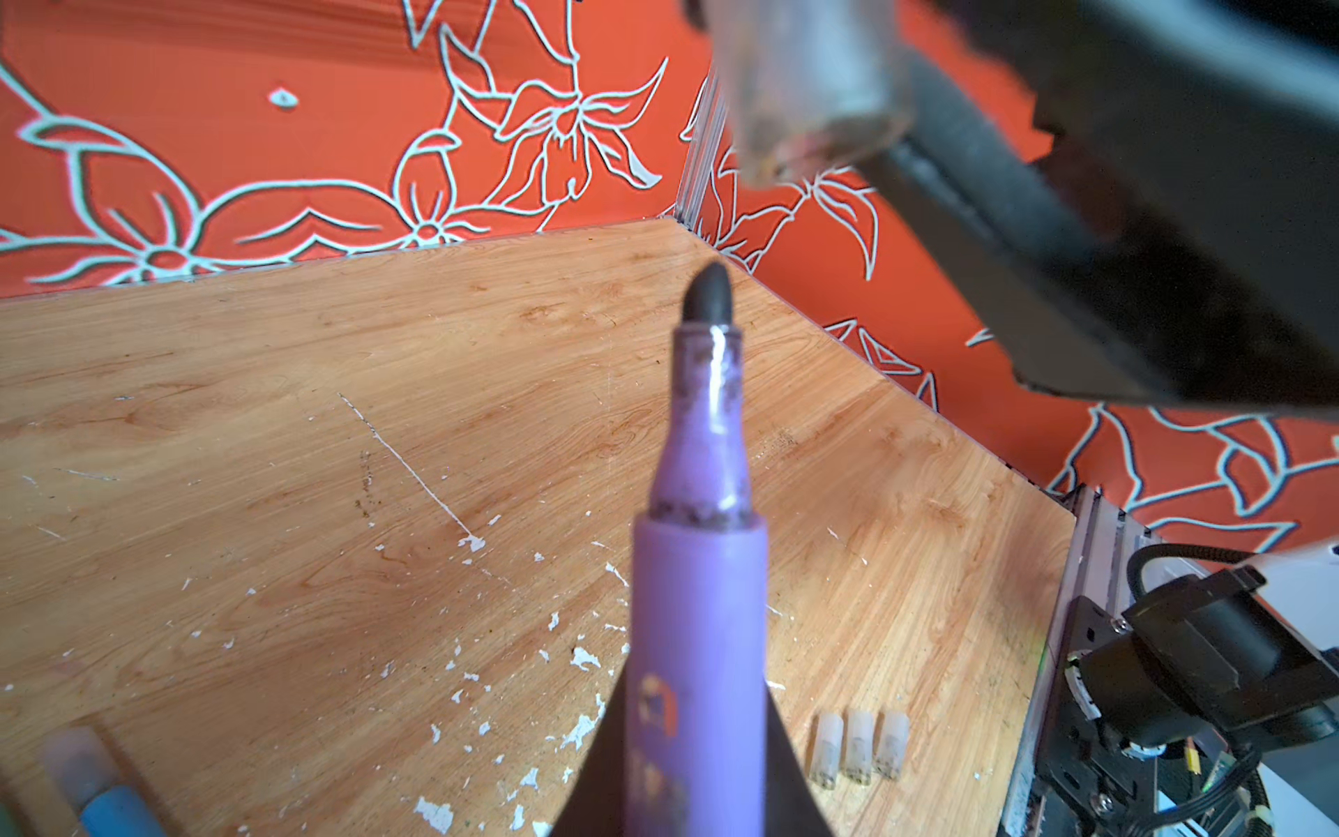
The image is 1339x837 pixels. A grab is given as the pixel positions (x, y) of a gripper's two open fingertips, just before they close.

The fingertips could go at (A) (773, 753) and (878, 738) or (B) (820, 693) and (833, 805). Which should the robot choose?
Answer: B

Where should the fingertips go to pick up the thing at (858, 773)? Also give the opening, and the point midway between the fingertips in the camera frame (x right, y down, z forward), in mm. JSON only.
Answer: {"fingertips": [[833, 691], [863, 810]], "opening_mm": 61, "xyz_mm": [106, 205, 300]}

